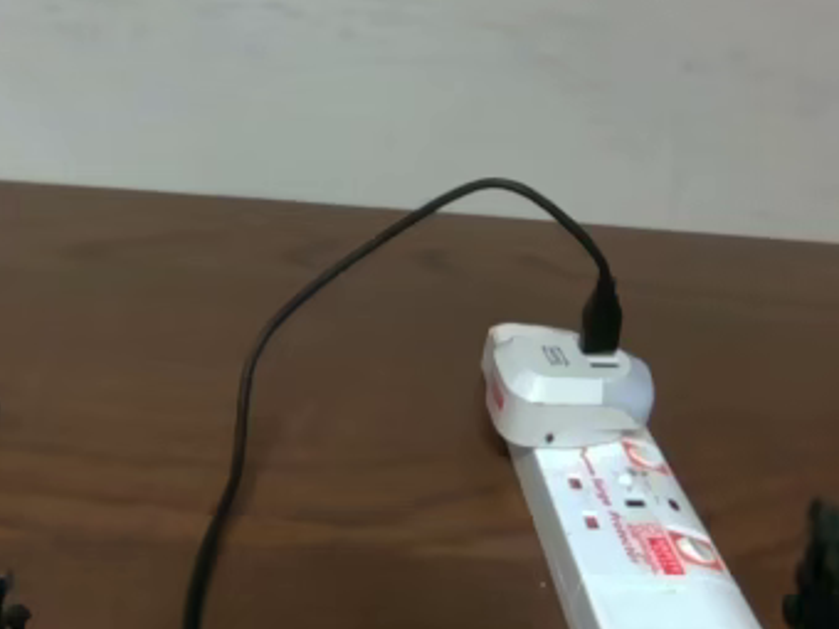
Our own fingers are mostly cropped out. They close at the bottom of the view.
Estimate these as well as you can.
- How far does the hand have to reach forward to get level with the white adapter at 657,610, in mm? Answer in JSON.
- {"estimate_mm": 137}
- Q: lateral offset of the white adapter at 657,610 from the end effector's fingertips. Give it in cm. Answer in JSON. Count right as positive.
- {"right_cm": 9.8}
